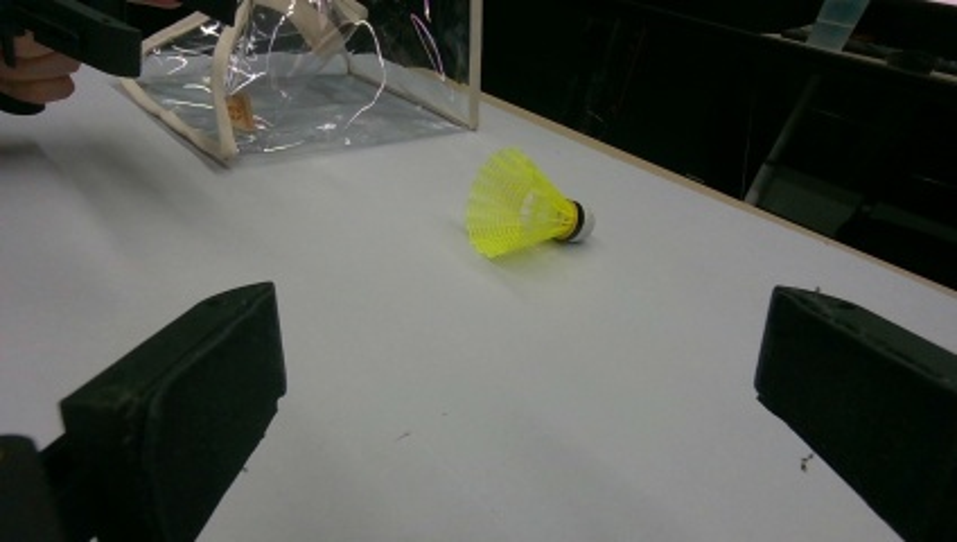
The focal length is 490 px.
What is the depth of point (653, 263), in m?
0.328
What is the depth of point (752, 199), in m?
1.587
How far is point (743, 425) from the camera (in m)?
0.219
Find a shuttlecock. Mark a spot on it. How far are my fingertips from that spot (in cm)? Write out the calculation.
Where the fingertips would meet: at (516, 308), depth ≈ 11.2 cm
Shuttlecock: at (520, 208), depth ≈ 28.5 cm
Forward = object depth − fingertip depth = 28.5 − 11.2 = 17.3 cm
Right of the fingertips ≈ 1.6 cm
Down from the fingertips ≈ -4.5 cm
Distance = √(forward² + right² + down²) = √(17.3² + 1.6² + (-4.5)²) = 17.9 cm
